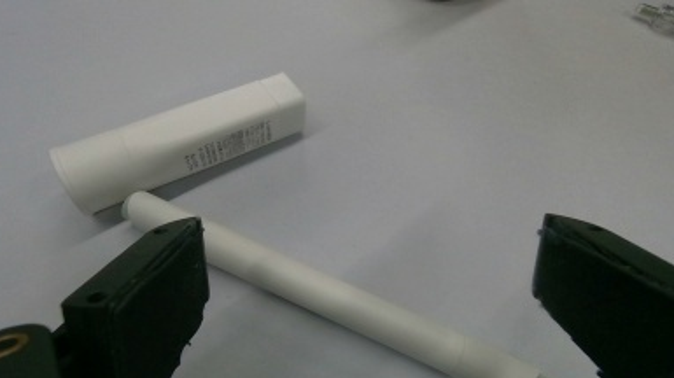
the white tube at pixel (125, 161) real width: 2.3 centimeters.
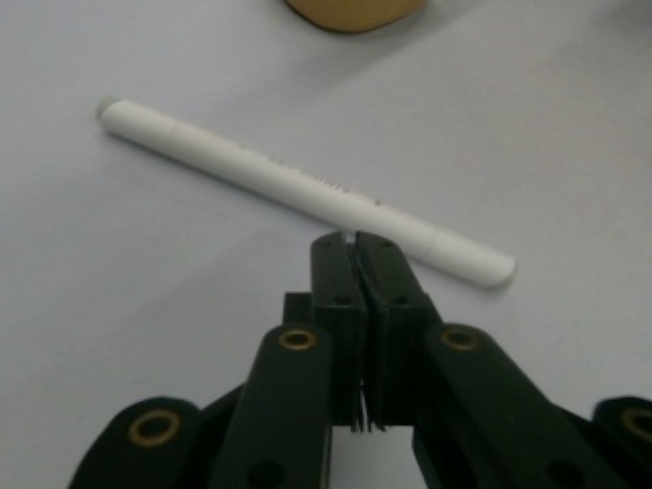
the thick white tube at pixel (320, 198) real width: 1.2 centimeters.
